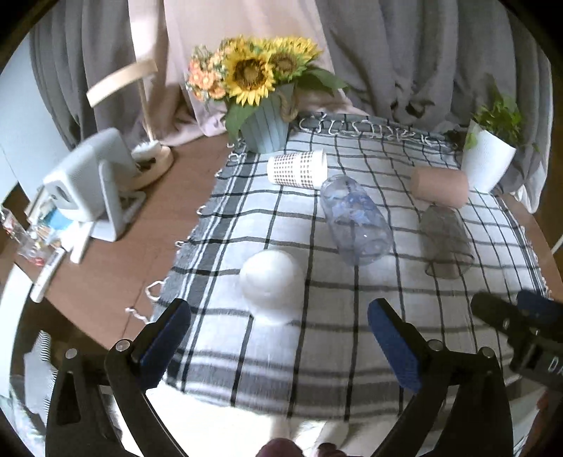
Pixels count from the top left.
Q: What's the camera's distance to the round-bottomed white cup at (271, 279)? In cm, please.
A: approximately 19.0 cm
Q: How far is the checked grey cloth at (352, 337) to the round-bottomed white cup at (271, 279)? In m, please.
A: approximately 0.111 m
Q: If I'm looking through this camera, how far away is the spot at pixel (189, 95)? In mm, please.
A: approximately 458 mm
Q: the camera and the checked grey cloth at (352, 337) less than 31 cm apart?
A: yes
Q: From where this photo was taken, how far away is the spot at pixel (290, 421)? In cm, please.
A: approximately 15.6 cm
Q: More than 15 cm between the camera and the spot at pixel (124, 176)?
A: yes
